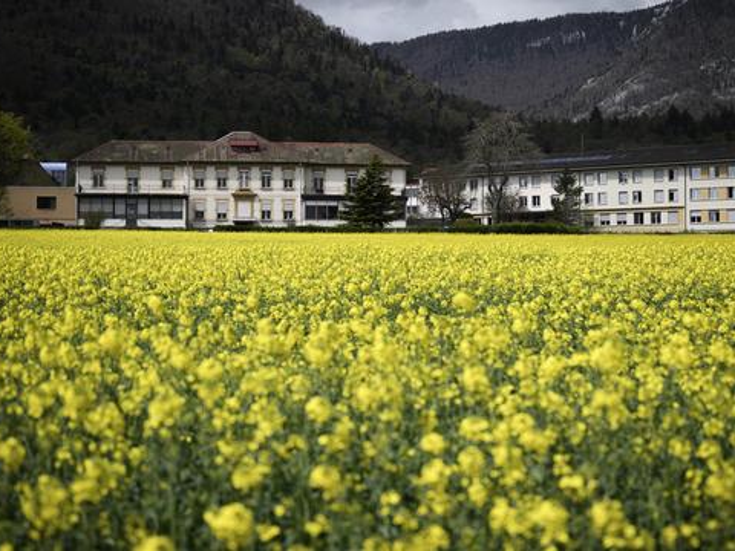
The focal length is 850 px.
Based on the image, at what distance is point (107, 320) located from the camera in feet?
29.7

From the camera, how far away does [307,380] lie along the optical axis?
594 centimetres

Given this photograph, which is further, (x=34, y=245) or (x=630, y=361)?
(x=34, y=245)

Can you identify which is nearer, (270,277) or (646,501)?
(646,501)

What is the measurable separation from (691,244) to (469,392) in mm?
30342

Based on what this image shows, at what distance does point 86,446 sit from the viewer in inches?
226

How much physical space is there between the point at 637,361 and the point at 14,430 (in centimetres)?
518

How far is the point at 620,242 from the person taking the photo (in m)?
38.3

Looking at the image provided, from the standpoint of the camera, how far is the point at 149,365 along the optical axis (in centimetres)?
692

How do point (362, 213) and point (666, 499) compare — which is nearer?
point (666, 499)

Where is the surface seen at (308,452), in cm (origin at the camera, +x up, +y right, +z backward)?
(-111, -37, -539)

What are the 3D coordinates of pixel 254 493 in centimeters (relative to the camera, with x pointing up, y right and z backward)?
(-115, -59, -450)

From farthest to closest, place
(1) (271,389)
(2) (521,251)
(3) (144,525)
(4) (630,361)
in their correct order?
(2) (521,251) → (4) (630,361) → (1) (271,389) → (3) (144,525)

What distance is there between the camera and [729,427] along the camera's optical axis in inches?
226

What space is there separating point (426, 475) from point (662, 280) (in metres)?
12.8

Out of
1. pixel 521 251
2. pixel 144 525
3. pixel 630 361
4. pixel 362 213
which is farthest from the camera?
pixel 362 213

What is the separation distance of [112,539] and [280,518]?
889 mm

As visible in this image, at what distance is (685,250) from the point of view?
26.7 m

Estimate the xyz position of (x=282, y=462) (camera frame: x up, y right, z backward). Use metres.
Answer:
(-1.15, -0.52, -5.23)

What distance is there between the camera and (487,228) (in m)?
58.0

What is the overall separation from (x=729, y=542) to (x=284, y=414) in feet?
9.60

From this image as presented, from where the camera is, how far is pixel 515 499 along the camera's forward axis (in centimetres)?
431

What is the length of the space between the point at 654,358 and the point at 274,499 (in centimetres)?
368
